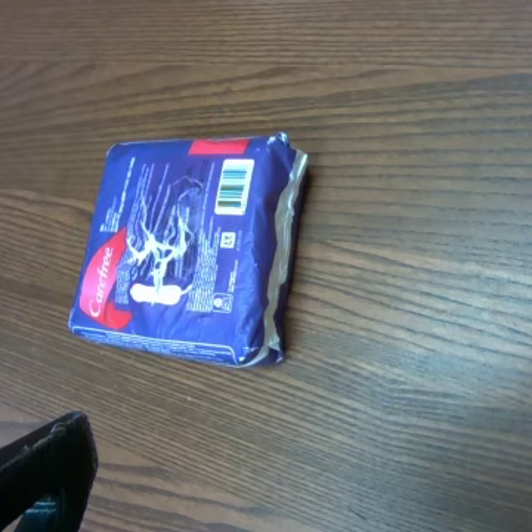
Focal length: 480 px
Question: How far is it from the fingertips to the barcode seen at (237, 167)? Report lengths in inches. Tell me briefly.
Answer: Measured at the fingertips, my distance to the barcode seen at (237, 167) is 7.8 inches.

